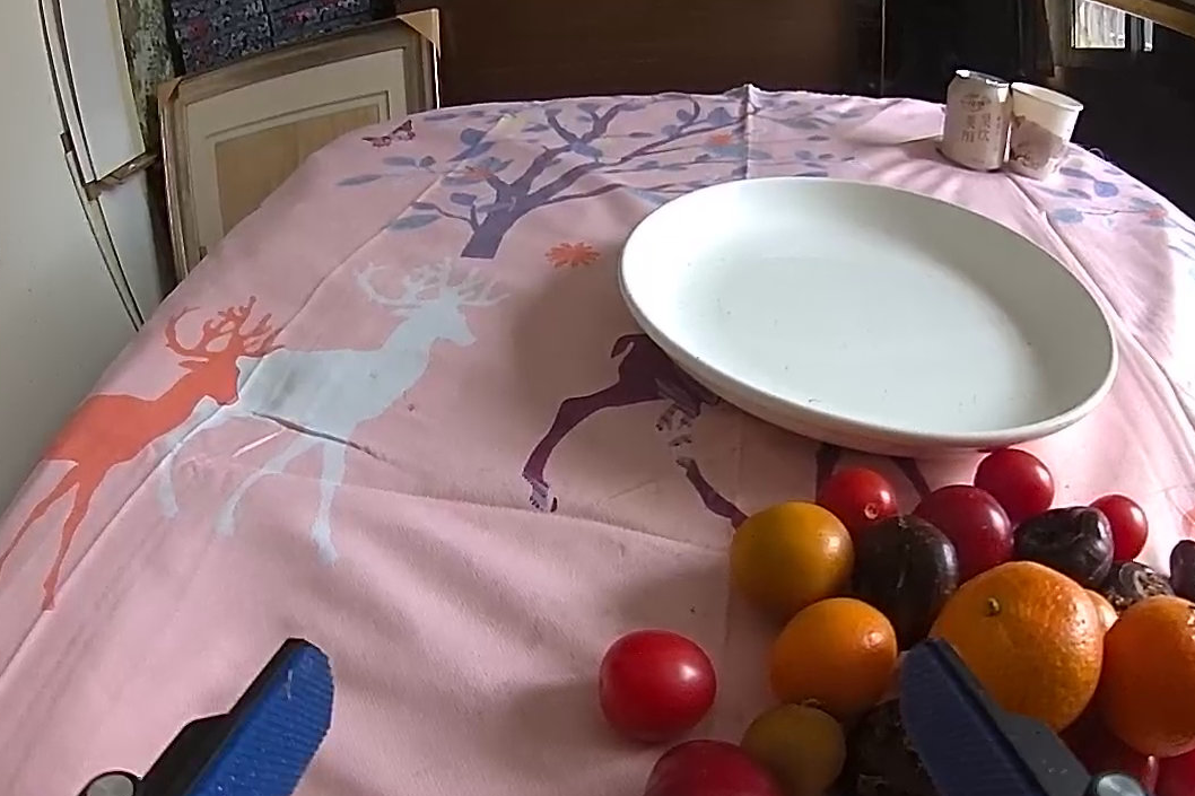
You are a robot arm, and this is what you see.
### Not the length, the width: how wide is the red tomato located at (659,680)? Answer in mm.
32 mm

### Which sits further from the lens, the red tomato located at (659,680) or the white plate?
the white plate

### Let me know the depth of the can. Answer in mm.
542 mm

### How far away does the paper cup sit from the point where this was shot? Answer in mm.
509 mm

